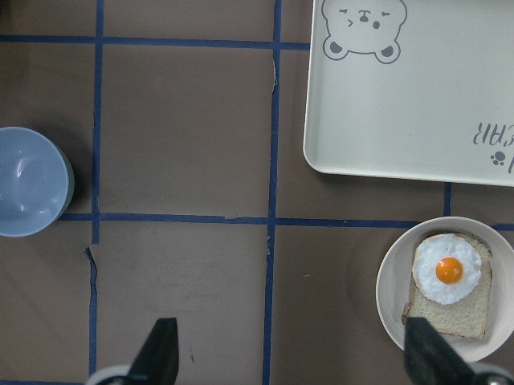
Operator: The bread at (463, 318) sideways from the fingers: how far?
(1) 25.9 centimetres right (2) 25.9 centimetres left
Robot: 1
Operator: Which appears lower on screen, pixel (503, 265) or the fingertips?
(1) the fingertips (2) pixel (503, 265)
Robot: 1
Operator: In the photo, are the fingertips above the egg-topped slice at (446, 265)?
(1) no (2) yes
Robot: 1
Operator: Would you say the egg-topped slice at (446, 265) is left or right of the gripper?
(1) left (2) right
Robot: 2
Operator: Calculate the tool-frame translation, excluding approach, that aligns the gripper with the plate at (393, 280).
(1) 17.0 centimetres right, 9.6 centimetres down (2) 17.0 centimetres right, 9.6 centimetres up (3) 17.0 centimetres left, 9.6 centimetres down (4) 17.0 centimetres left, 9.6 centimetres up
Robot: 1
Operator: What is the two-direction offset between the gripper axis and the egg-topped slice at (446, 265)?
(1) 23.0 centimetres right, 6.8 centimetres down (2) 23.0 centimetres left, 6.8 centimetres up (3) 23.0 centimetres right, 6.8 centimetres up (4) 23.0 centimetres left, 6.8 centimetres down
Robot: 1
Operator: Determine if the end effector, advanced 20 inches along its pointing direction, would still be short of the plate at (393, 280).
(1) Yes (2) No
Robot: 2
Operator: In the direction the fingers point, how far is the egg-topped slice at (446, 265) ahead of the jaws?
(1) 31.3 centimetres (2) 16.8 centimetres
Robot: 1
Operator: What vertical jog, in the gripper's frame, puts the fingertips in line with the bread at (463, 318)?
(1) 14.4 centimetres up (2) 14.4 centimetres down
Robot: 2
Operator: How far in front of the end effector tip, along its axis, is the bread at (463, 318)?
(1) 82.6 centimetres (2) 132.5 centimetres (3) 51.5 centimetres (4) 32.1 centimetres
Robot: 4
